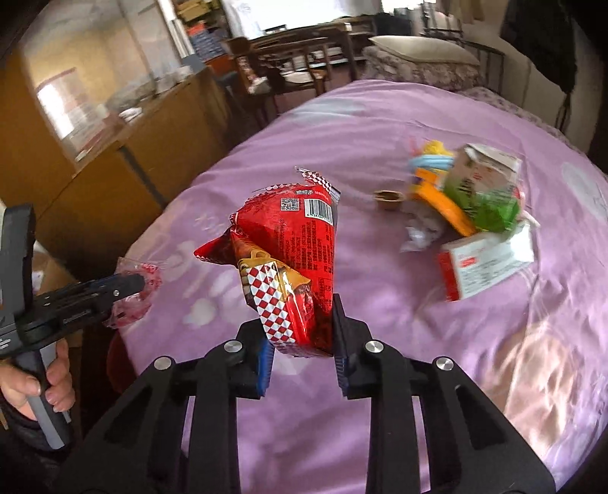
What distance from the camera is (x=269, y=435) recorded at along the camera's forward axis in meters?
0.15

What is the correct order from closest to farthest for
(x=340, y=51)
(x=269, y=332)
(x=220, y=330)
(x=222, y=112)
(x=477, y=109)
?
(x=269, y=332), (x=220, y=330), (x=477, y=109), (x=222, y=112), (x=340, y=51)

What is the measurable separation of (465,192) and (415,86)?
0.52 m

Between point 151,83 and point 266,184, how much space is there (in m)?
0.88

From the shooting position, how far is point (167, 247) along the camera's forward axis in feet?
1.03

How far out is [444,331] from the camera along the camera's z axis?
6.53 inches

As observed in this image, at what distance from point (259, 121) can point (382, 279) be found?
137.3 centimetres

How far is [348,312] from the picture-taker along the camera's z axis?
0.20 meters

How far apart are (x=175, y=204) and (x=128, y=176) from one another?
0.14m

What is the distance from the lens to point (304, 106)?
49.9 centimetres

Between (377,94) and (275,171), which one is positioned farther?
(377,94)

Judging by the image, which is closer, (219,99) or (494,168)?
(494,168)

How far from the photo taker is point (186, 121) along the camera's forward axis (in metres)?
0.61

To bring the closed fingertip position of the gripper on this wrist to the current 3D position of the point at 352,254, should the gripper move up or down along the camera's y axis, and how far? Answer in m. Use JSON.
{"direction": "up", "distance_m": 0.026}

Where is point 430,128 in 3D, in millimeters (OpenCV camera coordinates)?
(226, -209, 342)

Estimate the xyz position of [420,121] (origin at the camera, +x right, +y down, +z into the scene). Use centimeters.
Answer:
(21.8, -23.3, 36.2)

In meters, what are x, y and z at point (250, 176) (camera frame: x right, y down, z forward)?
(-0.087, -0.108, 0.357)

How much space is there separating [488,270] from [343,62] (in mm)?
3455

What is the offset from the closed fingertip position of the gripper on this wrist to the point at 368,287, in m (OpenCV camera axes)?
(0.057, 0.004, 0.081)

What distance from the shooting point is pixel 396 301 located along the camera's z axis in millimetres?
195

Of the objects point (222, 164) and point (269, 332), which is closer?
point (269, 332)

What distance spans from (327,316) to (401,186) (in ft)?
0.78

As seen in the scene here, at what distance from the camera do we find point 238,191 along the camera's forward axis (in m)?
0.34

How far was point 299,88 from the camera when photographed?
1.06 metres

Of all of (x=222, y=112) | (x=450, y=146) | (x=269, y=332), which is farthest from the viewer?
(x=222, y=112)

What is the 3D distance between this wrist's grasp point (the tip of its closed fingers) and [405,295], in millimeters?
113

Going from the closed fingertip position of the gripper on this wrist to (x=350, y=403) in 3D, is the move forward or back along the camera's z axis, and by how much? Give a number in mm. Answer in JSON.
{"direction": "forward", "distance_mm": 25}
